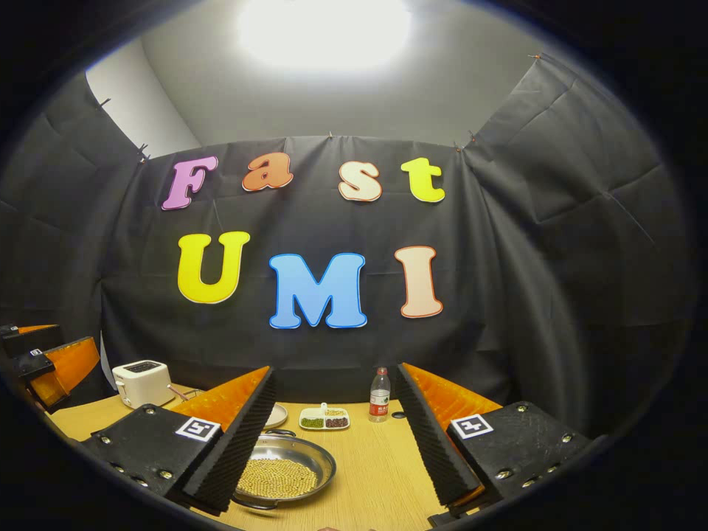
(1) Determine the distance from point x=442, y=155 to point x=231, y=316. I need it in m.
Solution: approx 1.309 meters
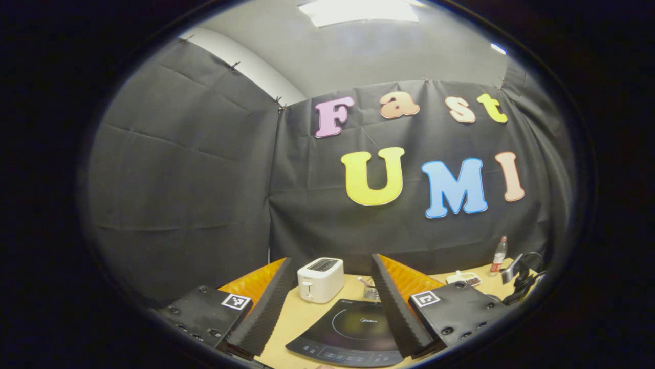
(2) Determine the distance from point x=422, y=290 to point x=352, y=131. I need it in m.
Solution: approx 1.021 meters
